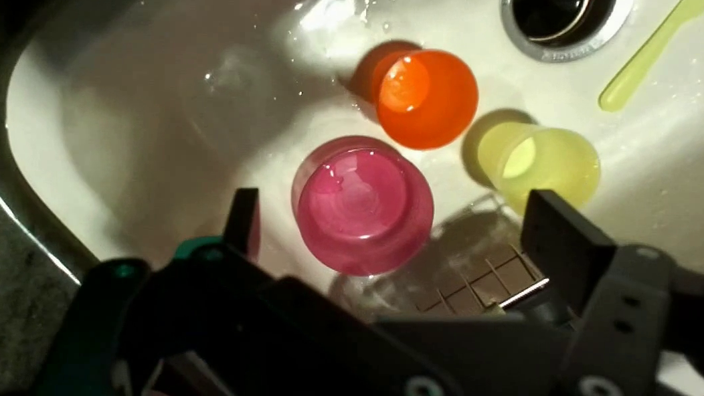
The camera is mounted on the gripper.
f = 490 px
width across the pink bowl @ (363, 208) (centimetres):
13.0
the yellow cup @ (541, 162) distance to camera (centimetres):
43.4
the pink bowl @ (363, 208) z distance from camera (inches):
18.4
